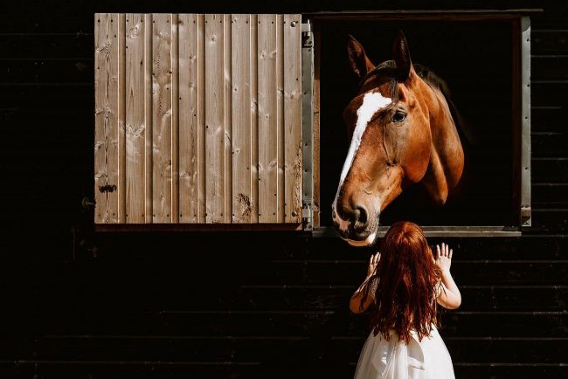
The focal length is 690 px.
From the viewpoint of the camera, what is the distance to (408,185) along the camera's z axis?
13.8 feet

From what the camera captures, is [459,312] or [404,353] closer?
[404,353]

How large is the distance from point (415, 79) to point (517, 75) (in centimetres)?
61

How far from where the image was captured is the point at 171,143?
4.04 meters

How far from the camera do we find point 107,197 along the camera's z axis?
4031 mm

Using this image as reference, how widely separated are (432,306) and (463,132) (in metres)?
1.64

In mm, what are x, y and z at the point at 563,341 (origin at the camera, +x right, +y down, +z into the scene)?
(1700, 923, 4216)

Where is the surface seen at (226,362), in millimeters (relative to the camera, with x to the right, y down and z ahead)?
(-352, 1067, 4266)

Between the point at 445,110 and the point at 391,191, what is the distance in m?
0.70

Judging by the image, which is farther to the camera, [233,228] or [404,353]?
[233,228]

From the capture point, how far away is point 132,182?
13.2 ft

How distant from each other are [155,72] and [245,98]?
0.54 metres

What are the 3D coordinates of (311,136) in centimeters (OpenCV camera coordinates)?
(16, -32, 415)

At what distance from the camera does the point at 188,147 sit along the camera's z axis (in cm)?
405

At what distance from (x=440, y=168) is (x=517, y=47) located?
85 cm

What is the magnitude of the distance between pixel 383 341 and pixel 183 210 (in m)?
1.38

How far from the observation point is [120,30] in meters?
4.05

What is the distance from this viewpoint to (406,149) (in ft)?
13.3

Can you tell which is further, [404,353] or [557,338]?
[557,338]

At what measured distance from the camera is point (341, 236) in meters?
3.97

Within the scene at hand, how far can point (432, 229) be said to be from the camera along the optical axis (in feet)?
13.8
